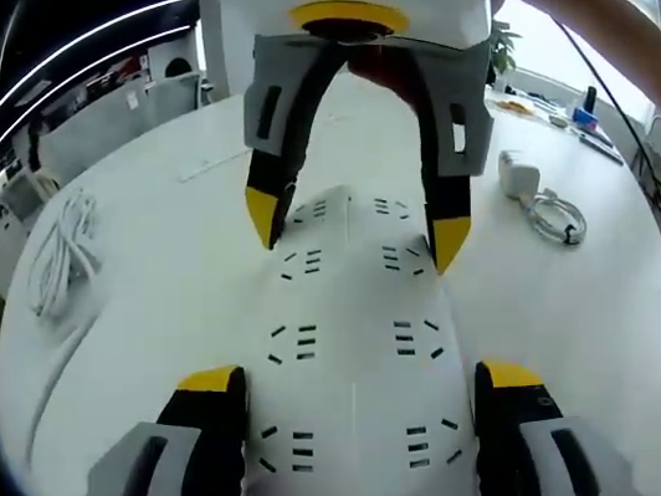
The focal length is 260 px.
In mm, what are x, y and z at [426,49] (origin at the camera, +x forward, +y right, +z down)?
(77, 36, -79)

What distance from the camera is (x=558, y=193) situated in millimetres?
220

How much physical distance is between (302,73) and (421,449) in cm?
15.5

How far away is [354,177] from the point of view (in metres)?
0.25

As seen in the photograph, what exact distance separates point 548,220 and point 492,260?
0.327 ft

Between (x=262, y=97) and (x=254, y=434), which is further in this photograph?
(x=262, y=97)

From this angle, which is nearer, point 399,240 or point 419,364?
point 419,364

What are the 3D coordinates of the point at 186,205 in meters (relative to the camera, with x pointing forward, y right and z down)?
(0.244, -0.151, -0.043)

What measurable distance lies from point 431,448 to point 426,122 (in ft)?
0.43

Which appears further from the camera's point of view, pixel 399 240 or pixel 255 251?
pixel 255 251

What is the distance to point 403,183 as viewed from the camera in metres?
0.24

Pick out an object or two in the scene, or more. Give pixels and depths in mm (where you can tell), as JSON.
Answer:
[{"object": "white flat plastic power strip", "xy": [354, 346], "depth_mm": 97}, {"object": "bundled white cord", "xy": [65, 248]}, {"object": "small white cube charger", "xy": [518, 173], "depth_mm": 194}]

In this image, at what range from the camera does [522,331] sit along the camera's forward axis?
118 millimetres

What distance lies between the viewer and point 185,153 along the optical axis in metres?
0.37

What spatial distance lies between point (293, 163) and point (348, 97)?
1.702ft

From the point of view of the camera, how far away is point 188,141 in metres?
0.42

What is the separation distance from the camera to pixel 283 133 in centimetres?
11.5

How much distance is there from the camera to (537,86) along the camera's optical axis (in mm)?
1152
